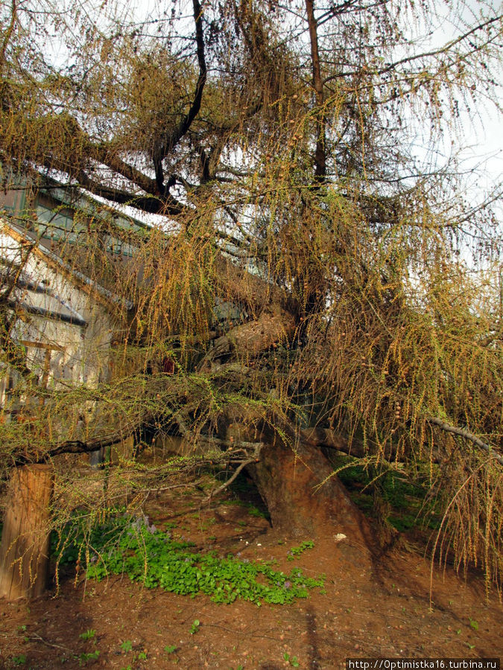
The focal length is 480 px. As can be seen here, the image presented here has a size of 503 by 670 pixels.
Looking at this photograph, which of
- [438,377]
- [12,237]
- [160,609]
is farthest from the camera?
[12,237]

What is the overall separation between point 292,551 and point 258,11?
527 cm

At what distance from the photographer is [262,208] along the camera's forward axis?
12.0 feet

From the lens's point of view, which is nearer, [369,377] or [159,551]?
[369,377]

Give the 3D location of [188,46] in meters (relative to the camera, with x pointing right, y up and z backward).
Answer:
(-0.65, 3.02, -5.04)

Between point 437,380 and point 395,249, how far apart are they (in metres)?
1.02

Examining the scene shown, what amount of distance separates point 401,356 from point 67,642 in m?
3.00

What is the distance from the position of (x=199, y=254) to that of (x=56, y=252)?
6.28 feet

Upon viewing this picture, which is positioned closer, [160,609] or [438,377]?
[438,377]

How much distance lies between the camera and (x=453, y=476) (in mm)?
3330

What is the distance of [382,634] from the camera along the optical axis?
3.55 meters

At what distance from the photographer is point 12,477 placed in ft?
12.8

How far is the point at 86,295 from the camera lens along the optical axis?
4.62m

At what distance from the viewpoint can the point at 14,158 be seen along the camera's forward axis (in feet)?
15.8

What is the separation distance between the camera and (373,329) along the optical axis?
3.54 m

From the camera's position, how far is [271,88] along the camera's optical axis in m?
4.73

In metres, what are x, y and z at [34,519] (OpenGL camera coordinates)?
(-1.74, -1.48, -3.88)

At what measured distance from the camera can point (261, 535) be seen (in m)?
5.33

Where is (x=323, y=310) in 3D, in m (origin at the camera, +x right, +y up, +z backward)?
(0.60, 0.21, -4.05)

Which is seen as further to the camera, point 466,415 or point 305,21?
point 305,21

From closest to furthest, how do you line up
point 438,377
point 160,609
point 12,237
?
point 438,377 → point 160,609 → point 12,237

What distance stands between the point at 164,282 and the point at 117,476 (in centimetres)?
144

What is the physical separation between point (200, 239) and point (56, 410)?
5.62 ft
